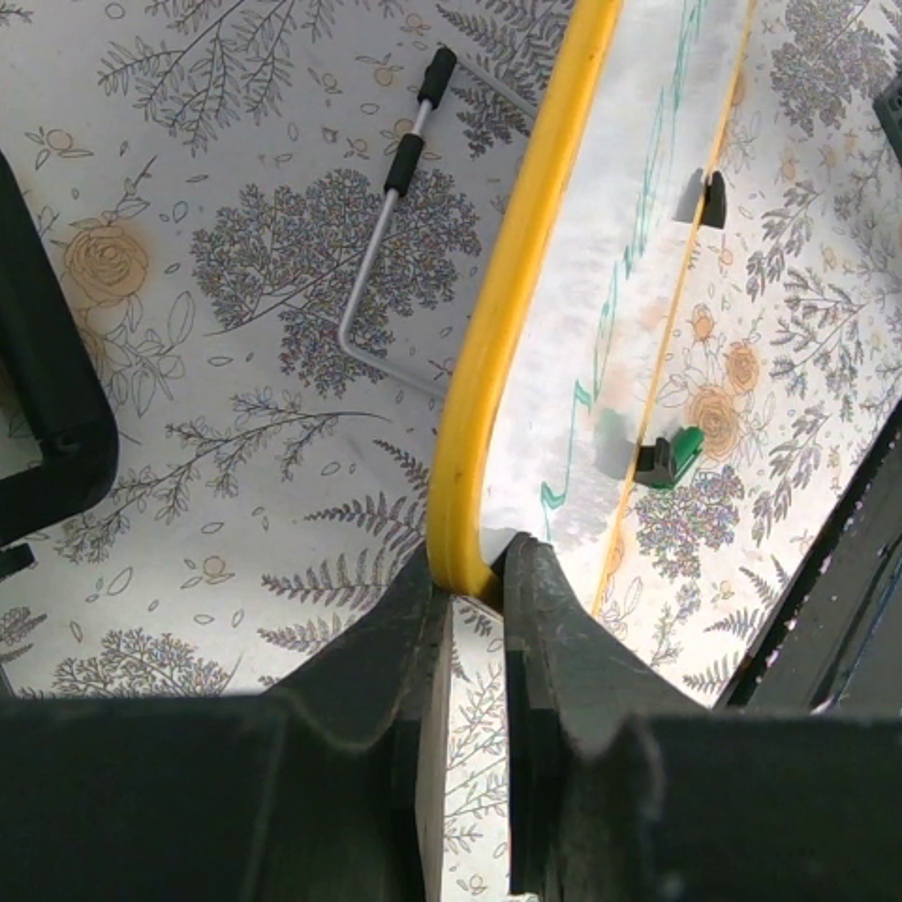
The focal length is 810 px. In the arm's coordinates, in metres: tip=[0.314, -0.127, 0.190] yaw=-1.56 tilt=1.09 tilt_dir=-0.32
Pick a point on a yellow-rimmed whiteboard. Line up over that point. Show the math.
Yellow-rimmed whiteboard: at (551, 386)
Spot straight below the gripper: (235, 560)
Error right in the picture ≈ 0.012 m
Error up in the picture ≈ 0.034 m
Picture right, in the arm's axes = (cos(yaw), sin(yaw)) = (cos(-1.56), sin(-1.56)) = (0.011, -1.000)
Picture up, in the arm's axes = (-sin(yaw), cos(yaw)) = (1.000, 0.011)
Move = error right · picture right + error up · picture up = 0.012 · (0.011, -1.000) + 0.034 · (1.000, 0.011) = (0.034, -0.012) m
New position = tip + move = (0.314, -0.127) + (0.034, -0.012) = (0.348, -0.139) m
Length of the move = √(0.034² + (-0.012)²) = 0.036 m
Lined up before the move (within 0.02 m)? 0.036 ≥ 0.02, so no
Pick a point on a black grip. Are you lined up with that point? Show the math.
Black grip: at (436, 79)
Spot straight below the gripper: (235, 560)
Error right in the picture ≈ 0.075 m
Error up in the picture ≈ 0.212 m
Picture right, in the arm's axes = (cos(yaw), sin(yaw)) = (cos(-1.56), sin(-1.56)) = (0.011, -1.000)
Picture up, in the arm's axes = (-sin(yaw), cos(yaw)) = (1.000, 0.011)
Move = error right · picture right + error up · picture up = 0.075 · (0.011, -1.000) + 0.212 · (1.000, 0.011) = (0.213, -0.073) m
New position = tip + move = (0.314, -0.127) + (0.213, -0.073) = (0.527, -0.200) m
Length of the move = √(0.213² + (-0.073)²) = 0.225 m
Lined up (within 0.02 m)? 0.225 ≥ 0.02, so no
